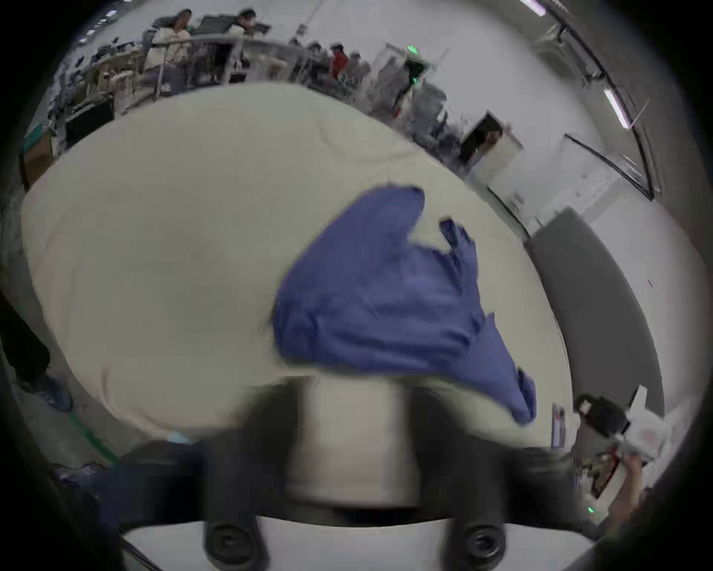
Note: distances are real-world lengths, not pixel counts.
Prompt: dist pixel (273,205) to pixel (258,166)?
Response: Approximately 11.1 centimetres

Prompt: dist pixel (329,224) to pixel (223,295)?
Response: Approximately 18.7 centimetres

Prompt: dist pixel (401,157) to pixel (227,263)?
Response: Approximately 69.1 centimetres

